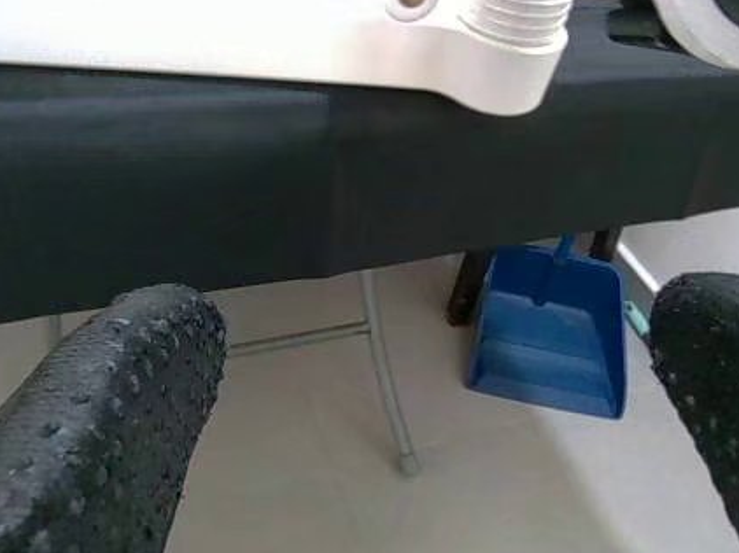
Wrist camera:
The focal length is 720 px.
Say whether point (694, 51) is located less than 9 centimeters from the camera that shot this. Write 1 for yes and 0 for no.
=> 0
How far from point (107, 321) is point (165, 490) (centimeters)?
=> 2.0
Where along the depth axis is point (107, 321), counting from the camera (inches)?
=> 3.2
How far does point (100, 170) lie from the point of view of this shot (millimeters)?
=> 309
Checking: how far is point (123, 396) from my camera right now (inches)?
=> 2.8
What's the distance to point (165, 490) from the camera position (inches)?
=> 3.2
